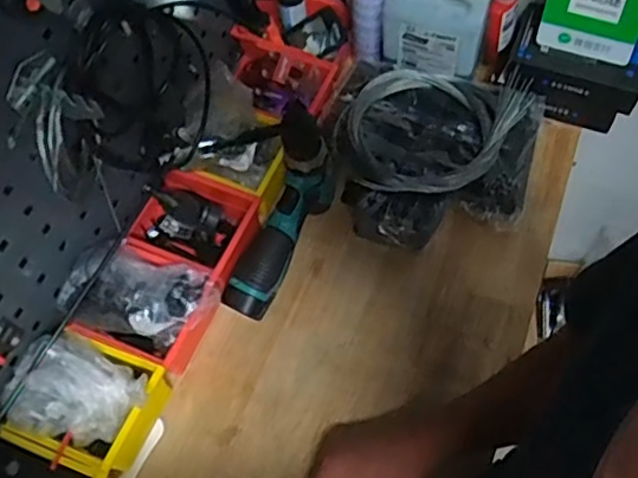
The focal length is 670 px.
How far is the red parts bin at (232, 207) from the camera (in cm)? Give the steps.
Edge pixels: (146, 201), (247, 245)
Actual size ≈ 12.7 cm
Apparent size = √((247 − 146)² + (245 − 201)²) = 110 px
Distance from the camera = focal length × actual size ÷ apparent size = 670 × 12.7 ÷ 110 = 77.4 cm
